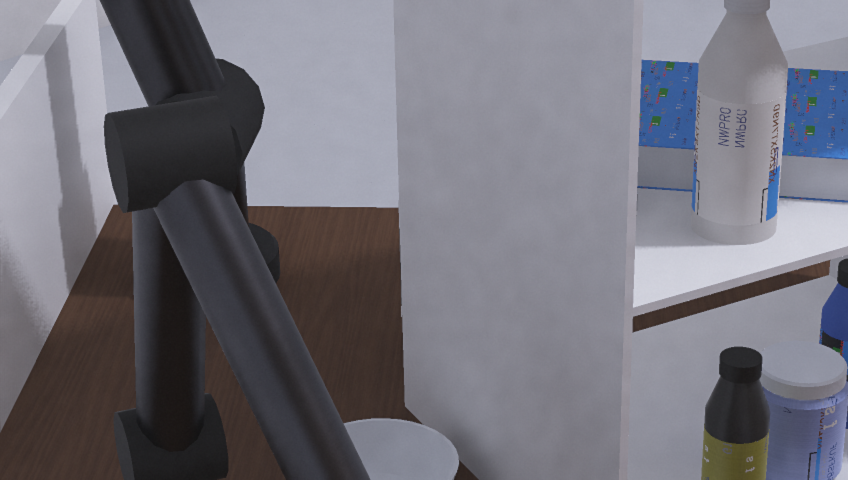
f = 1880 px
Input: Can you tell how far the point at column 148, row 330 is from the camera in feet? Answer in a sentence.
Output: That's 3.9 ft.
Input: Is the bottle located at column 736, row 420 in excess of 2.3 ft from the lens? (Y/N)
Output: Y
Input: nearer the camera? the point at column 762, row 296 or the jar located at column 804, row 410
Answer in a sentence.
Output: The jar located at column 804, row 410 is in front.
